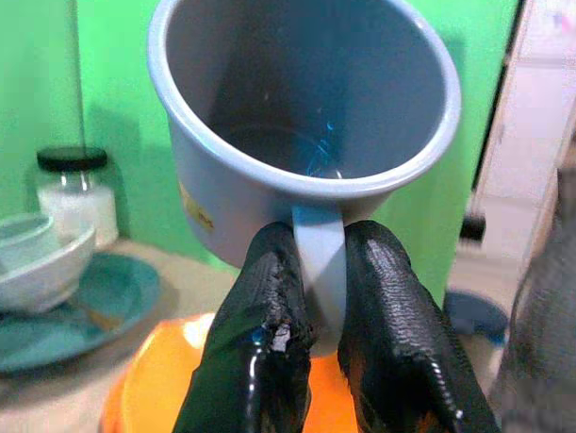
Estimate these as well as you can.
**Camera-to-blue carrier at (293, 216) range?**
no blue carrier in this image

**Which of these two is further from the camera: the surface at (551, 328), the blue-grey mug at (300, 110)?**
the surface at (551, 328)

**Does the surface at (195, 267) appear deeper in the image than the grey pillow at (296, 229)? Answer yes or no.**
no grey pillow in this image

